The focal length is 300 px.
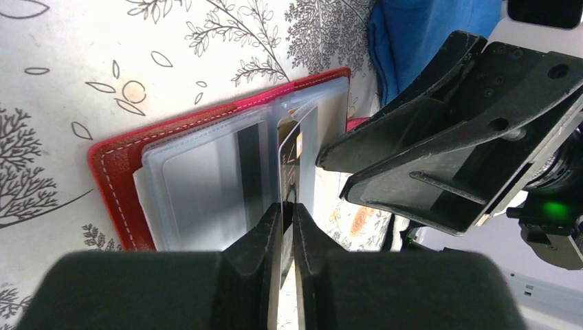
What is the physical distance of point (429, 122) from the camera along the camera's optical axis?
0.610 feet

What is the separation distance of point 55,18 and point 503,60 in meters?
0.204

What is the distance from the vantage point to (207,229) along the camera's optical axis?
129 millimetres

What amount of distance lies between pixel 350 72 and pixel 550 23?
0.115 m

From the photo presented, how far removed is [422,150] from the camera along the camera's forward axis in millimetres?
147

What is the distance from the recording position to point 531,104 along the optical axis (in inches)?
5.38

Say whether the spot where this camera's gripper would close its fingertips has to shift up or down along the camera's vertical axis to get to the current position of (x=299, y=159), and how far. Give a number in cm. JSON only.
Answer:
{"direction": "up", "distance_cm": 2.3}

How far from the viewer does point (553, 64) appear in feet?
0.451

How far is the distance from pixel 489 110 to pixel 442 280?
0.146 metres

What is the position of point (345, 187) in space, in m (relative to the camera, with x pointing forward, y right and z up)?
(0.147, 0.026, -0.009)

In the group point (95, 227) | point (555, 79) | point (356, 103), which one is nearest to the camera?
point (95, 227)

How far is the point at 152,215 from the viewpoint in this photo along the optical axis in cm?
10.8

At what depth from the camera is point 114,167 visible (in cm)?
9.4

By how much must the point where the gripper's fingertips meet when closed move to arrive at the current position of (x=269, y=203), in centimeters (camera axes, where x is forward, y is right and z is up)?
(0.9, -1.1, 0.0)

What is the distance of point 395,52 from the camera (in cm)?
21.3

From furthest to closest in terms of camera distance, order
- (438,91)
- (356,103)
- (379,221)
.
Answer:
(379,221), (356,103), (438,91)

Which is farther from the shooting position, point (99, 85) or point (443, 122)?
point (443, 122)

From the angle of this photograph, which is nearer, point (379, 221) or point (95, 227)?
point (95, 227)

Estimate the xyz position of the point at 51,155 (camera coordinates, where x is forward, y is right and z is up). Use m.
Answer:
(0.082, -0.067, 0.003)

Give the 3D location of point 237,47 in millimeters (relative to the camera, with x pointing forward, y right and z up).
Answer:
(121, -23, 50)

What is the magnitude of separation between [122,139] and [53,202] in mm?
26

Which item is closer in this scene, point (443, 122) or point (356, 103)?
point (443, 122)

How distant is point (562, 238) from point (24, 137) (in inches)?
12.48

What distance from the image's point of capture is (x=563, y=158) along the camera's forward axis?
7.36 inches

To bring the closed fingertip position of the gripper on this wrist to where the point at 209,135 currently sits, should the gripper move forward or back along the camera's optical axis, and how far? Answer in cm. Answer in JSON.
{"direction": "back", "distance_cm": 3.5}

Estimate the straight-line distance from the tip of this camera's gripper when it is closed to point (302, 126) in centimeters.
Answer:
4.2
